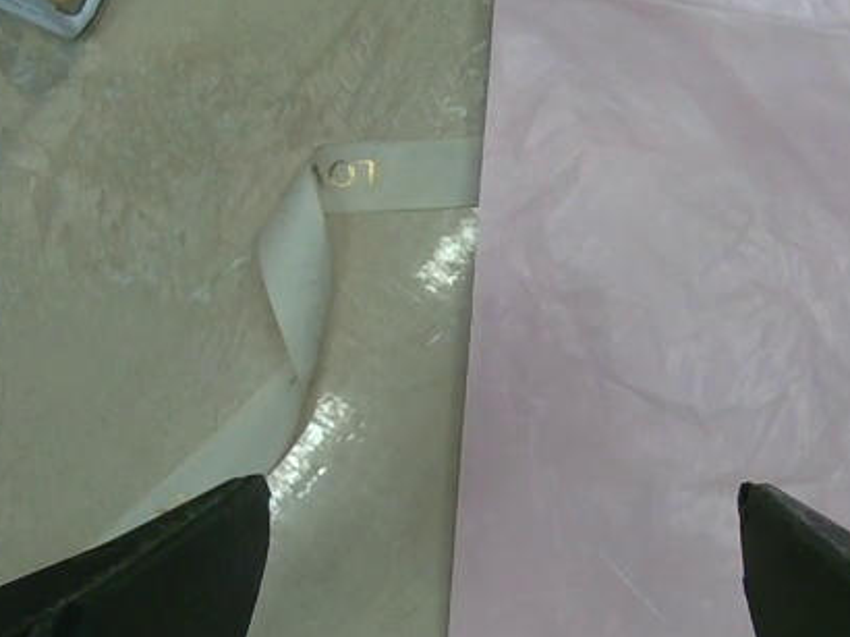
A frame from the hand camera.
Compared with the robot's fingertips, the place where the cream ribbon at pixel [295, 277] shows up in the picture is higher.
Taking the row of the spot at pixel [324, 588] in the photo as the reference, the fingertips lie above it.
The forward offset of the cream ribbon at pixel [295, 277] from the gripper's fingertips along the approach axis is 12.2cm.
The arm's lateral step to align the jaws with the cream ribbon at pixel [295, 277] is 7.5cm to the left.
